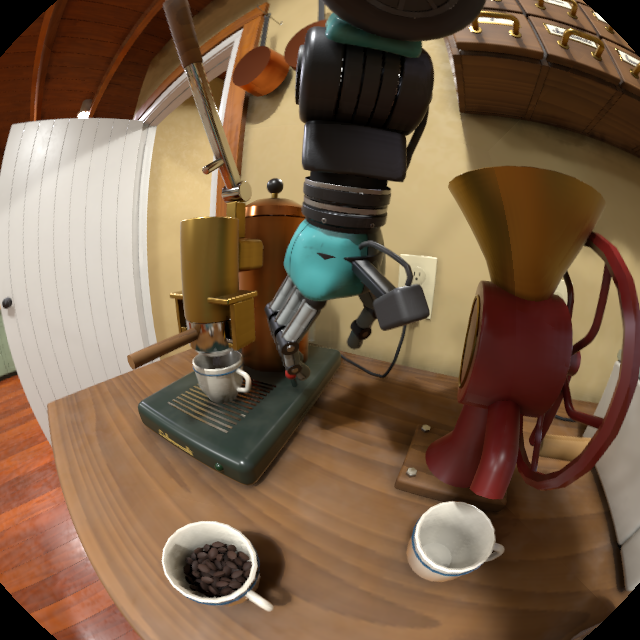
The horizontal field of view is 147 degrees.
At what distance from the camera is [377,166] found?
122 millimetres

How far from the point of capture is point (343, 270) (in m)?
0.156

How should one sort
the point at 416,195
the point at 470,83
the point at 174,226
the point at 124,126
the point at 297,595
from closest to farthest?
the point at 297,595, the point at 470,83, the point at 416,195, the point at 124,126, the point at 174,226

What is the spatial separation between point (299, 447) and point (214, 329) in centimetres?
16.4

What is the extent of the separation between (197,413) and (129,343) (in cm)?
137.9

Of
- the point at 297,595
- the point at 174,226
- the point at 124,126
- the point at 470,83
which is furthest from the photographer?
the point at 174,226

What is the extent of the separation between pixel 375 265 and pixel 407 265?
0.174 ft

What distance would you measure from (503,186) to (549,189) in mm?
26

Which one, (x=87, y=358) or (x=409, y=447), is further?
(x=87, y=358)

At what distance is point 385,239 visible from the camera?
0.445 metres

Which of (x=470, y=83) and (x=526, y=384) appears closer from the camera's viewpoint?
(x=526, y=384)

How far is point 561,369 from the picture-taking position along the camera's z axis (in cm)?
9.3

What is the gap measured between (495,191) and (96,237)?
1580 millimetres

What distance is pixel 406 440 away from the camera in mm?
273

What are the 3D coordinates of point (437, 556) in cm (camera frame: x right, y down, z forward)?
(9.4, 18.9, 11.9)

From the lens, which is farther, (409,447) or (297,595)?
(409,447)

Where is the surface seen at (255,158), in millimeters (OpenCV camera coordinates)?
(-171, -428, 550)

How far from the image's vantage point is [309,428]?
29.8 cm

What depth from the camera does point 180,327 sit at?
0.264 m

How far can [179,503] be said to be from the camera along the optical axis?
0.165m

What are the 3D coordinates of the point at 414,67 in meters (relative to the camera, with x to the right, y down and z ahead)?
(0.049, -0.132, 0.075)

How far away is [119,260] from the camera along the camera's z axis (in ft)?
3.469

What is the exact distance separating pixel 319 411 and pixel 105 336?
4.688 feet
